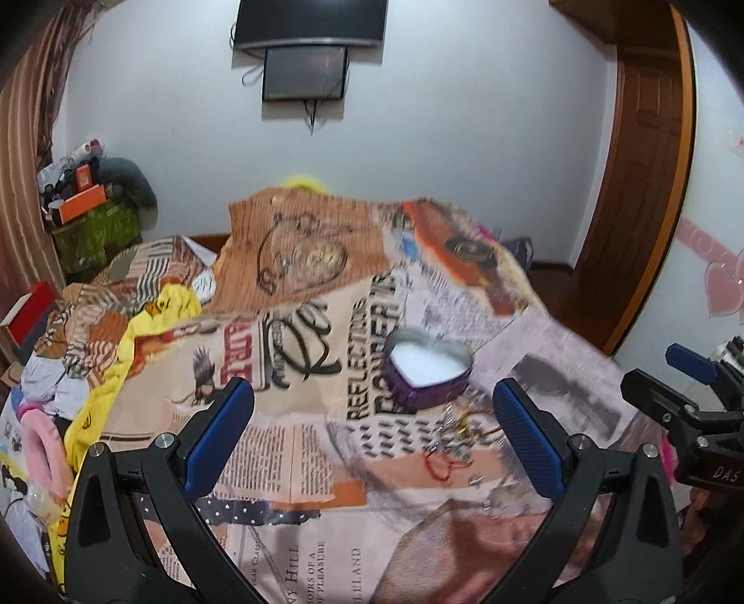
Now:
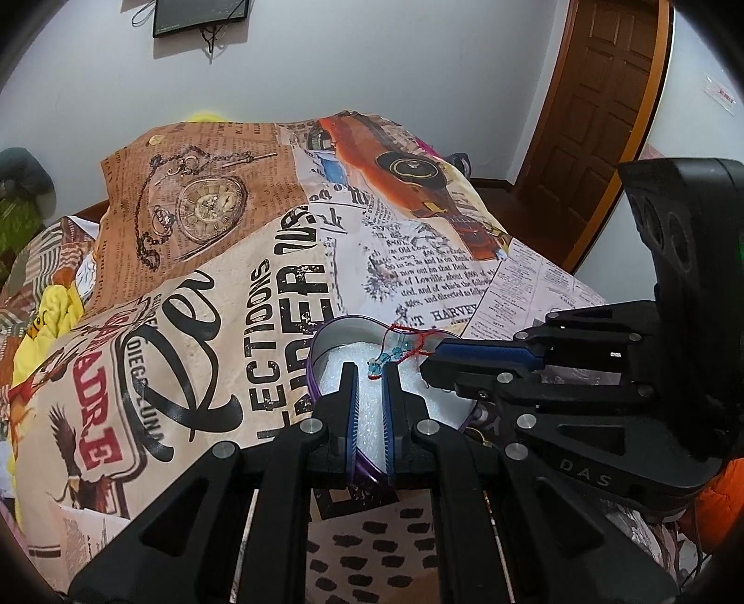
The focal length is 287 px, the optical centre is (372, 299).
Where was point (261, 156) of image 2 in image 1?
[358, 230]
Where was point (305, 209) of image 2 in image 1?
[389, 273]
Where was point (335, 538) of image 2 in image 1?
[379, 424]
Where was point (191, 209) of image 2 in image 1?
[304, 259]
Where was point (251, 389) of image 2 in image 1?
[348, 359]
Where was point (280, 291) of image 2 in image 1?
[371, 315]
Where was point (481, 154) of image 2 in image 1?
[546, 238]
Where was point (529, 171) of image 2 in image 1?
[588, 254]
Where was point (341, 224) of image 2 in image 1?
[412, 285]
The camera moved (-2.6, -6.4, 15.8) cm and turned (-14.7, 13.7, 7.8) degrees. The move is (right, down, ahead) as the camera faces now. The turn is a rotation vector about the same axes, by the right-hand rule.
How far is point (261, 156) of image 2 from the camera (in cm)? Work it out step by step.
Match in image 1: (358, 230)
Lens distortion: too large to triangulate
Estimated depth ≈ 44.7 cm
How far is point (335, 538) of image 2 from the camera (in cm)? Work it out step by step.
Match in image 1: (379, 424)
Lens distortion: too large to triangulate
Estimated depth ≈ 10.0 cm
